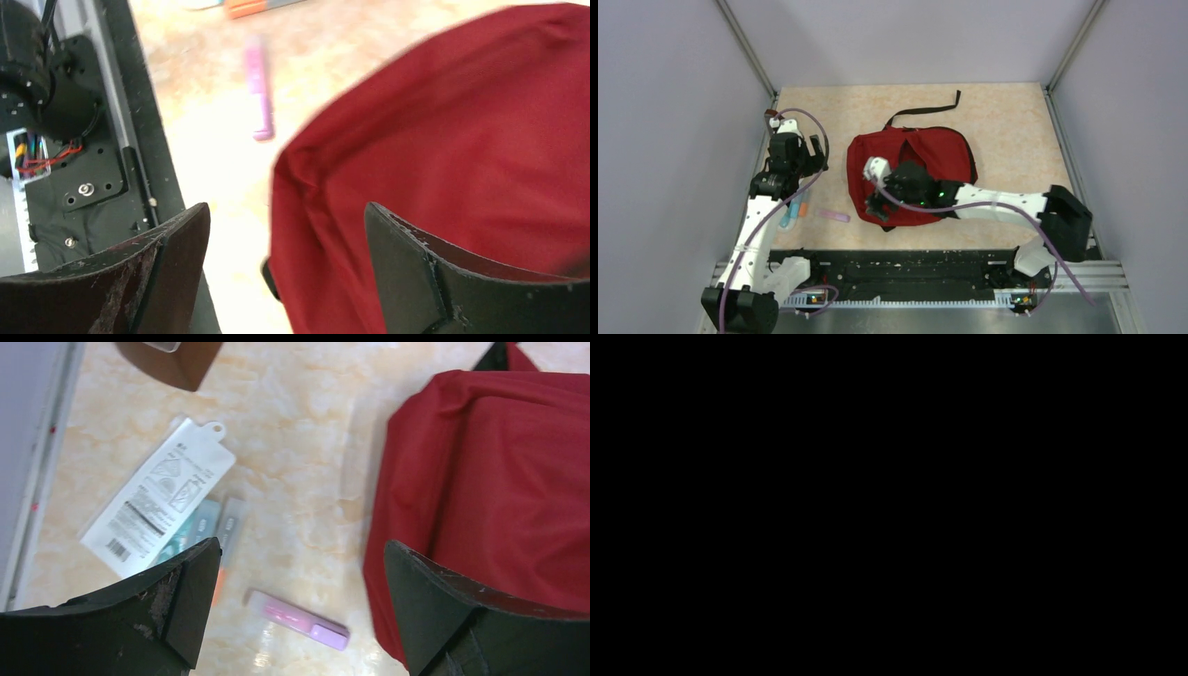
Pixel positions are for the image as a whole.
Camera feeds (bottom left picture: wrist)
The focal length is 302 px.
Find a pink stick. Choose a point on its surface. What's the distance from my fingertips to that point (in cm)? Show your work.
Where the fingertips would meet: at (300, 548), depth ≈ 14.9 cm
Pink stick: at (298, 619), depth ≈ 32.6 cm
Forward = object depth − fingertip depth = 32.6 − 14.9 = 17.7 cm
Right of the fingertips ≈ -0.2 cm
Down from the fingertips ≈ 10.0 cm
Straight-line distance = √(forward² + right² + down²) = √(17.7² + (-0.2)² + 10.0²) = 20.3 cm
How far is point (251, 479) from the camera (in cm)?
33.3
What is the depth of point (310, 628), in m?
0.326
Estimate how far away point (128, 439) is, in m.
0.323
